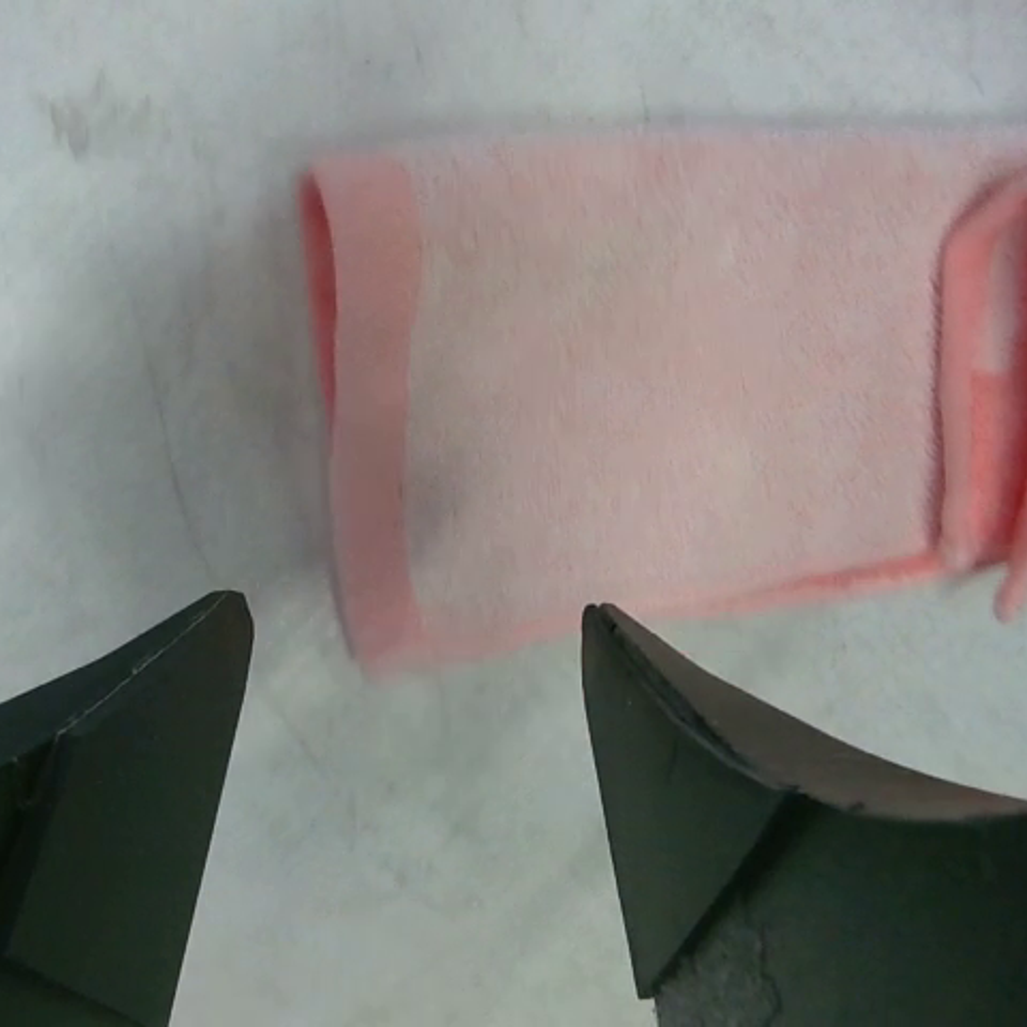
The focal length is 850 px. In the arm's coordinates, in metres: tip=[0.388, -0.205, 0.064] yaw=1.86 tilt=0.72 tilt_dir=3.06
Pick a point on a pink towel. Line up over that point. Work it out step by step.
Pink towel: pixel (681, 373)
Where the gripper would land: (359, 554)
Error right in the picture ≈ 0.081 m
Error up in the picture ≈ 0.041 m
Picture right, in the arm's axes = (cos(yaw), sin(yaw)) = (cos(1.86), sin(1.86)) = (-0.285, 0.958)
Picture up, in the arm's axes = (-sin(yaw), cos(yaw)) = (-0.958, -0.285)
Move = error right × picture right + error up × picture up = 0.081 × (-0.285, 0.958) + 0.041 × (-0.958, -0.285) = (-0.062, 0.066) m
New position = tip + move = (0.388, -0.205) + (-0.062, 0.066) = (0.326, -0.139) m
Distance to move = √((-0.062)² + 0.066²) = 0.091 m
Lined up before moving (within 0.02 m)? 0.091 ≥ 0.02, so no
